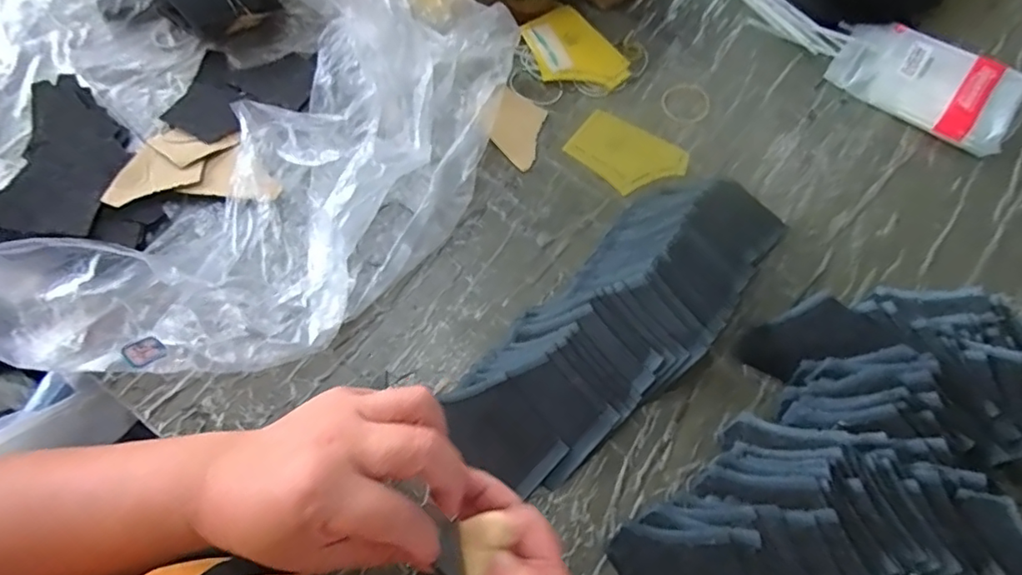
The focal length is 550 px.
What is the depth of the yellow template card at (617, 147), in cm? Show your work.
Endpoints: (579, 127), (681, 176)
Real size ≈ 10.8 cm
Size in the image = √((681 - 579)² + (176 - 127)²) = 113 px
Distance from the camera = focal length · real size / size in the image = 550 · 10.8 / 113 = 52.6 cm
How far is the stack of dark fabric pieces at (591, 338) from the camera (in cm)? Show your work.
Endpoints: (747, 191), (475, 466)
Real size ≈ 30.5 cm
Size in the image = √((747 - 475)² + (466 - 191)²) = 387 px
Distance from the camera = focal length · real size / size in the image = 550 · 30.5 / 387 = 43.3 cm
